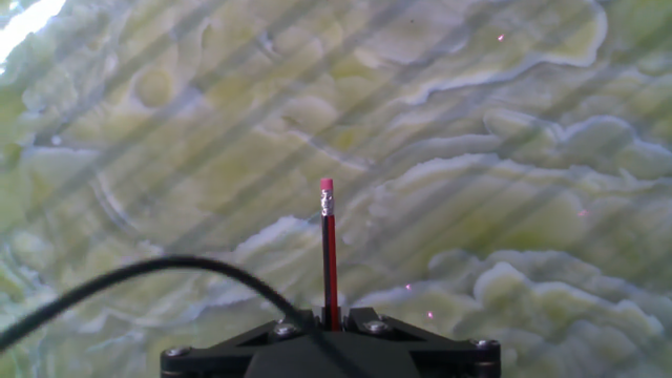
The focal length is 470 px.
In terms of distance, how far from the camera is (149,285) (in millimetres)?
331

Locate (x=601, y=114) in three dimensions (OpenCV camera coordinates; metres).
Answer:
(0.171, -0.045, 0.311)

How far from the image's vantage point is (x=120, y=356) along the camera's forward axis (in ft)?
1.091

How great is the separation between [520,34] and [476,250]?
0.477 ft

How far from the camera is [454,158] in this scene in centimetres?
31.7

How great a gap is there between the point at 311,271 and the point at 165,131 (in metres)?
0.140

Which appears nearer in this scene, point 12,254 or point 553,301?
point 553,301

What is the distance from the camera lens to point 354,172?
0.321 m

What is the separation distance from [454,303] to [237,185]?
0.167 meters

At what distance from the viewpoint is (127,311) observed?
1.090ft

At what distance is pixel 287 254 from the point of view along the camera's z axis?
0.325 meters

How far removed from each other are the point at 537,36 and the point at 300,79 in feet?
0.520

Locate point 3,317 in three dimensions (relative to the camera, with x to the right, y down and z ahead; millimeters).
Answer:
(-239, 95, 338)

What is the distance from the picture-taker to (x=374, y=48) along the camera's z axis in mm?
320

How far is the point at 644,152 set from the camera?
0.309 metres

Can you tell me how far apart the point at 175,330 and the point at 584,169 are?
29.5 centimetres

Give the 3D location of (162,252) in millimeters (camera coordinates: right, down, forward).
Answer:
(-123, 47, 331)

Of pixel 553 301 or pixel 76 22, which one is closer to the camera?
pixel 553 301

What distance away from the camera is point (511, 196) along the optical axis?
314 mm

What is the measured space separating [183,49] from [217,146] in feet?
0.233

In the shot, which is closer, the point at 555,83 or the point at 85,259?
the point at 555,83
